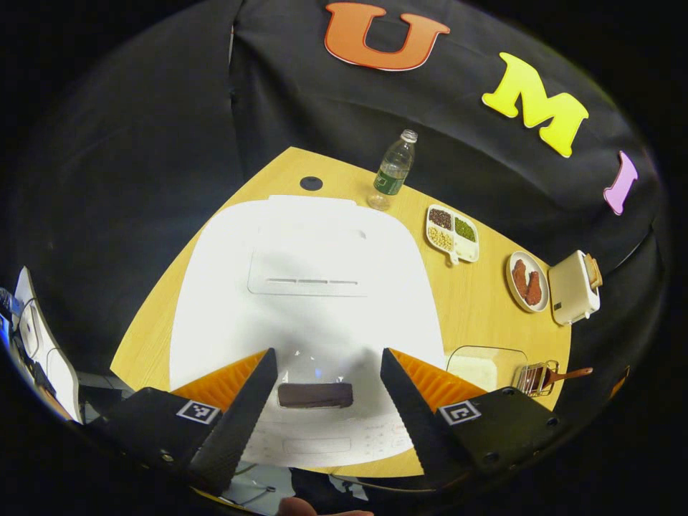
Prompt: In three-dimensional space, how far apart are the point at (528, 292) and the point at (331, 163)? Reply in plain English.
Response: Straight-line distance, the point at (528, 292) to the point at (331, 163): 0.641 meters.

Prompt: How far away from the viewer does the point at (216, 408) sit? Reply in plain English.
Response: Along the camera's viewing axis, the point at (216, 408) is 0.064 meters out.

Prompt: does the point at (528, 292) sit closer to the lens than the point at (470, 206) does
Response: Yes.

Prompt: Tell me the distance between the camera and the point at (462, 387). Reply in plain English.
Response: The estimated depth of the point at (462, 387) from the camera is 0.090 meters.

Prompt: How far off is the point at (331, 163) from whoever took this picture? Reply in plain English.
Response: In camera coordinates, the point at (331, 163) has a depth of 0.555 meters.

